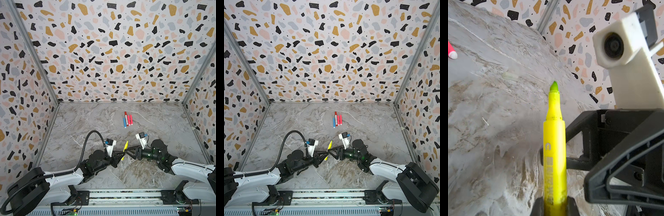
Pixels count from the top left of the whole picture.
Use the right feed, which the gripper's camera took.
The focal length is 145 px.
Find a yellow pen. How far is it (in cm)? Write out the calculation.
Position in the image: (554, 157)
Edges: (543, 164), (566, 164)
Span in the image = 566 - 543 = 23 px
Actual span ≈ 1.5 cm
Depth = focal length * actual span / span in the image = 145 * 1.5 / 23 = 9.5 cm
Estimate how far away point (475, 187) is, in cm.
19.1
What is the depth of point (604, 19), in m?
0.605
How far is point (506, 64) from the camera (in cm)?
39.1
